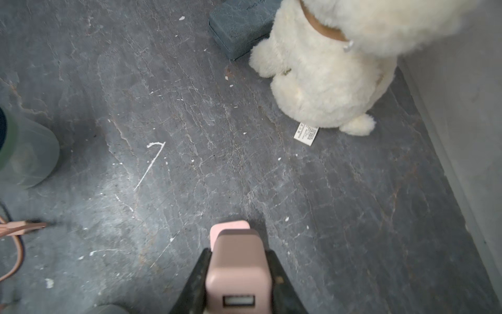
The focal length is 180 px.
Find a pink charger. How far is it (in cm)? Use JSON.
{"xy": [239, 278], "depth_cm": 6.6}
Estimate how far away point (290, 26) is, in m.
0.169
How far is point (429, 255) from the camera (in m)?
0.214
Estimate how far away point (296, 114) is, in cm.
21.8
